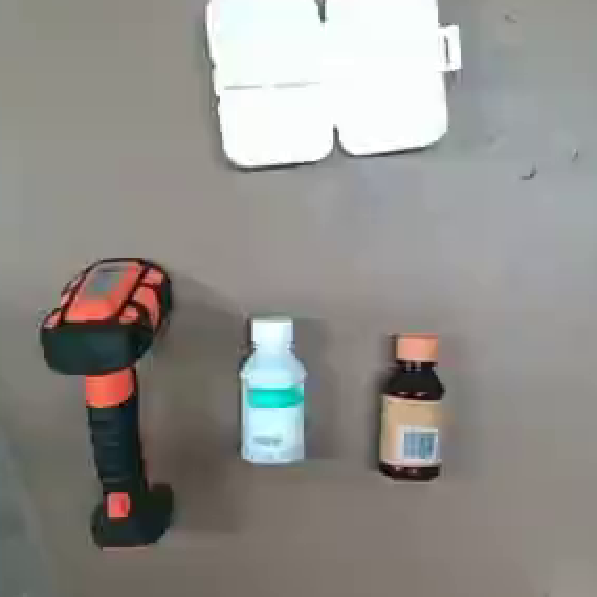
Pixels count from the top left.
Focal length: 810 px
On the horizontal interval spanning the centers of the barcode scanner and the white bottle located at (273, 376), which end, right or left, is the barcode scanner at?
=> Left
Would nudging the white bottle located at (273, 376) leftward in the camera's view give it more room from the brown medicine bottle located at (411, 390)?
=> Yes
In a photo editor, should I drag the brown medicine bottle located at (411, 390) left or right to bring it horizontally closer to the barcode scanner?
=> Left
